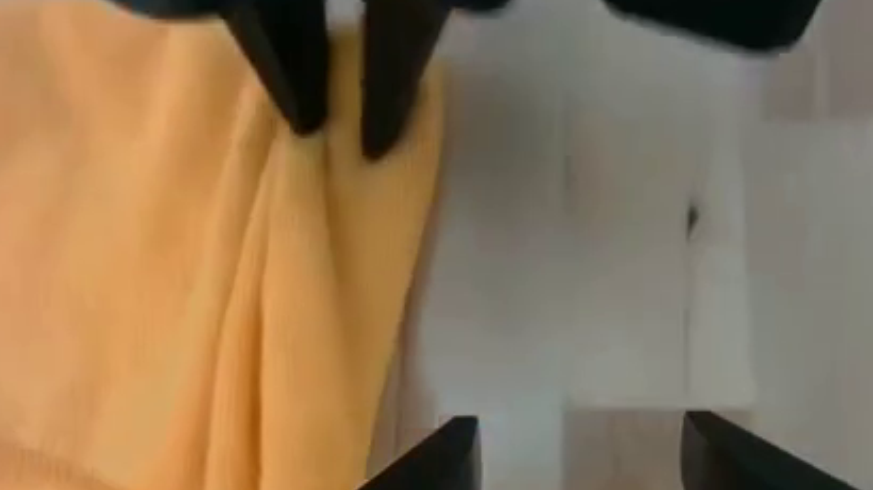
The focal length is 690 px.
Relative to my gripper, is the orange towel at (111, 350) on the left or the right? left
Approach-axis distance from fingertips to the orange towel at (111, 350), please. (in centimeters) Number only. 7.6
